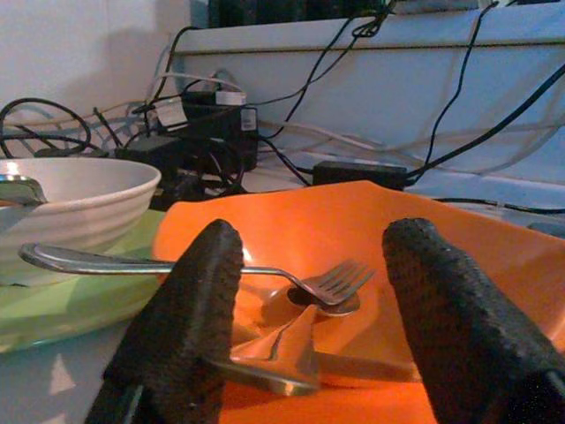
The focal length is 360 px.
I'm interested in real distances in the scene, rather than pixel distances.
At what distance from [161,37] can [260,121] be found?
0.259 meters

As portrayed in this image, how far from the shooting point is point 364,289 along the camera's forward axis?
0.717 ft

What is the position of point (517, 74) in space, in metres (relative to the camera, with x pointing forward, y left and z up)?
(0.402, -0.265, 0.157)

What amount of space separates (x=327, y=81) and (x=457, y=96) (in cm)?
18.3

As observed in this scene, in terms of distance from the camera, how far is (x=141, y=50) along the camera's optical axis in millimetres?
630

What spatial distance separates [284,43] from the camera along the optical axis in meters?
0.542

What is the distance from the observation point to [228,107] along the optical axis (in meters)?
0.547

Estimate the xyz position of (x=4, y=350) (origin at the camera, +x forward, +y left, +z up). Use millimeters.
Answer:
(172, 137, -68)

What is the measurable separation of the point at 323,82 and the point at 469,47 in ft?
0.651

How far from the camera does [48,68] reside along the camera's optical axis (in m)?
0.514

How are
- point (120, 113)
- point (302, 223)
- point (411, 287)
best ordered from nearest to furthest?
point (411, 287), point (302, 223), point (120, 113)

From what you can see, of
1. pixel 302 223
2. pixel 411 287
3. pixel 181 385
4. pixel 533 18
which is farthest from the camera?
pixel 533 18

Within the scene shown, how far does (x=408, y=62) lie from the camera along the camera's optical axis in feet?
1.507

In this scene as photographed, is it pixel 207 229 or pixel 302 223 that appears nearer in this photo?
pixel 207 229

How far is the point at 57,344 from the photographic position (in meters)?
0.185

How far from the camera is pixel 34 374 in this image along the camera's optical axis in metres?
0.167

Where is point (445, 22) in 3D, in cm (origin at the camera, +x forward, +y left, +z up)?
(42.0, -19.1, 22.5)

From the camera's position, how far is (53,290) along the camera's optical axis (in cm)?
22.5

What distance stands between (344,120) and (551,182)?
0.900ft

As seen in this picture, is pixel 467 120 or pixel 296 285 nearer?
pixel 296 285

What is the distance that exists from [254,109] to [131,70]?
9.47 inches

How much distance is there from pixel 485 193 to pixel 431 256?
17.11 inches

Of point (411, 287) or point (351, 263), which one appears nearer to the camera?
point (411, 287)
